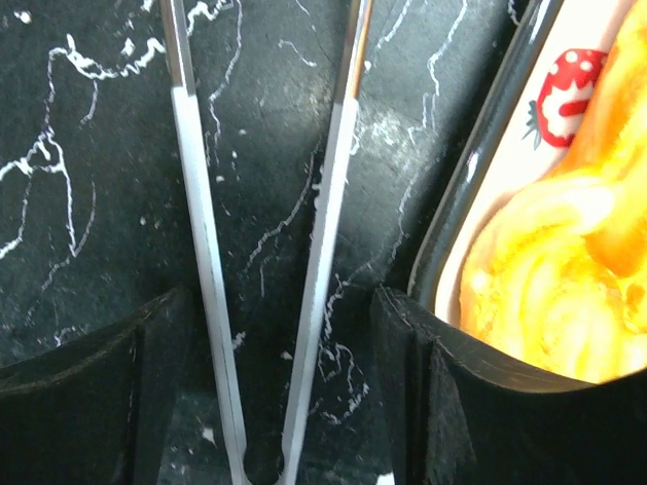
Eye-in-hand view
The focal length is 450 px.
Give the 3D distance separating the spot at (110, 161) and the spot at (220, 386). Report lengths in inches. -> 3.4 inches
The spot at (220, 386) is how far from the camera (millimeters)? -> 157 millimeters
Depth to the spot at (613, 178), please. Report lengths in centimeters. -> 12.9 centimeters
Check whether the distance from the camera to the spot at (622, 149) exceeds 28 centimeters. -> No
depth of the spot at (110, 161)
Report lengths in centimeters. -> 14.1 centimeters
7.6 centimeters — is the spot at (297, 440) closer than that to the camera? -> No
